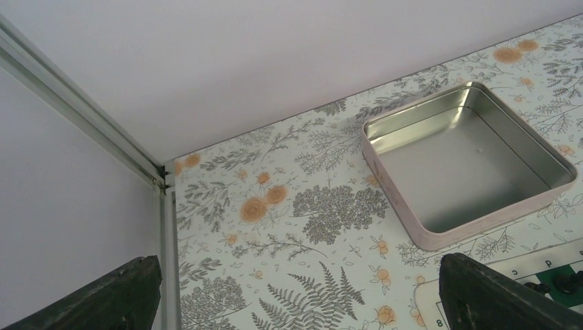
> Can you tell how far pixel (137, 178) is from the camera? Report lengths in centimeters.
The camera sees pixel (137, 178) at a depth of 52 centimeters.
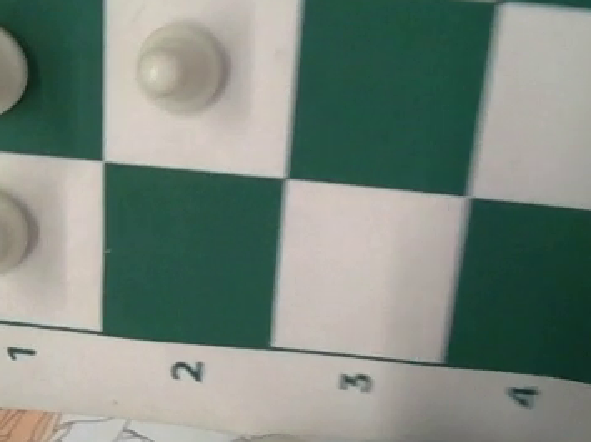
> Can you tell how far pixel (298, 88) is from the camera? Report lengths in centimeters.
The camera sees pixel (298, 88) at a depth of 14 centimeters.
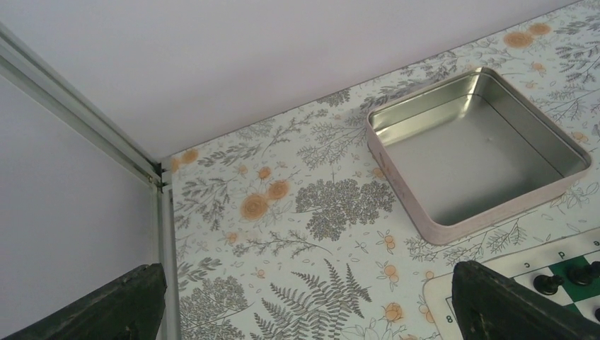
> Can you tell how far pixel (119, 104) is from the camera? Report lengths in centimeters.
The camera sees pixel (119, 104) at a depth of 44 centimeters.
